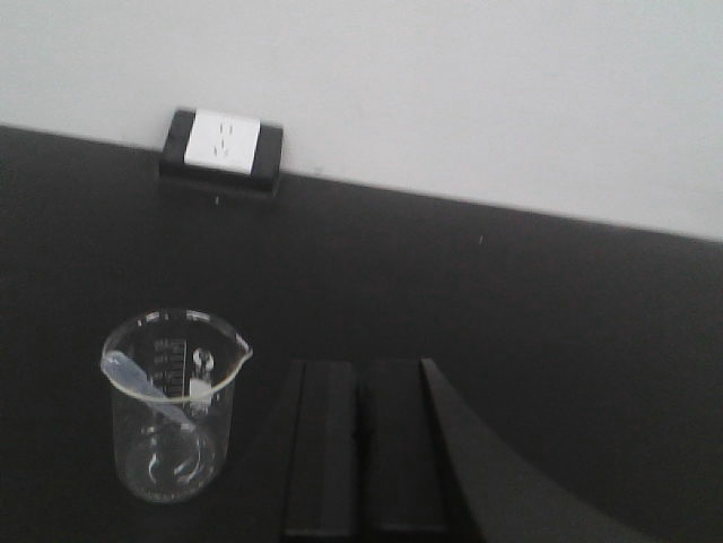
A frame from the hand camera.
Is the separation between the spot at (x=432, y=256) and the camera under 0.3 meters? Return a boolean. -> False
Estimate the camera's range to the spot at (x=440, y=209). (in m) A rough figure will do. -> It's about 0.80 meters away.
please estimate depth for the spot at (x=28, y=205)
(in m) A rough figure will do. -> Roughly 0.61 meters from the viewpoint.
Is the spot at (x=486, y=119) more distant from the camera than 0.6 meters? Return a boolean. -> True
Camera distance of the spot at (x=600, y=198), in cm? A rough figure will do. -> Depth: 86 centimeters.
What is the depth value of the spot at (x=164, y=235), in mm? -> About 602 millimeters.
